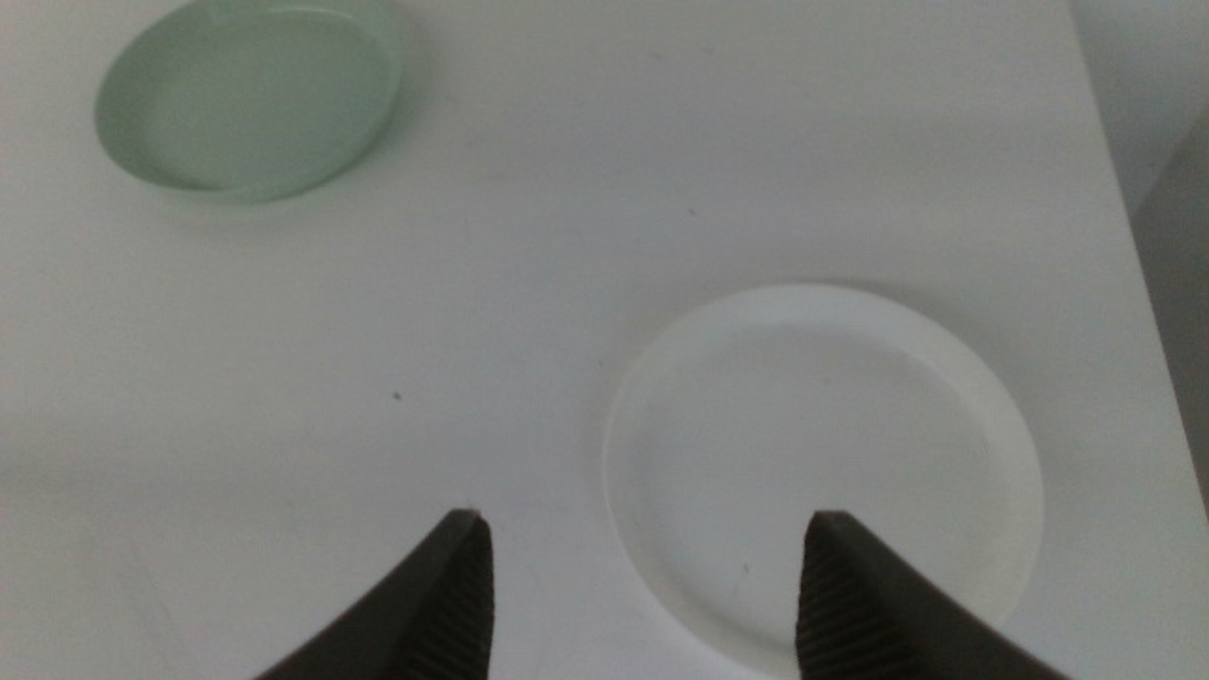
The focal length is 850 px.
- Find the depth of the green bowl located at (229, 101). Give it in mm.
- 548 mm.
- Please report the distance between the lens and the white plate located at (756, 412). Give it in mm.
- 398 mm.
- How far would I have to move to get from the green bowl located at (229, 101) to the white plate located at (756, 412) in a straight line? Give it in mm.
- 391 mm.
